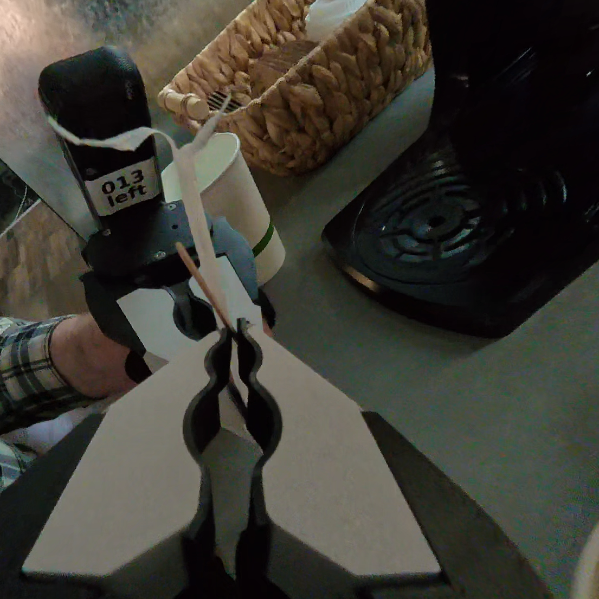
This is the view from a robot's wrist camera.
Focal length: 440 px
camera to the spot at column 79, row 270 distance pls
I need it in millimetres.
3300 millimetres.
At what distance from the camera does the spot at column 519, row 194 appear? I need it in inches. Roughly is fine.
13 inches.
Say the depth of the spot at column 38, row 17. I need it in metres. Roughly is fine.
0.59 metres.
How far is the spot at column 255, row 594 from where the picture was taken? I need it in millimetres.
221 millimetres.
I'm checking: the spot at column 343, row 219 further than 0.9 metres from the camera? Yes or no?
No.
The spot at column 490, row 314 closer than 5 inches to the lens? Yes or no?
No.
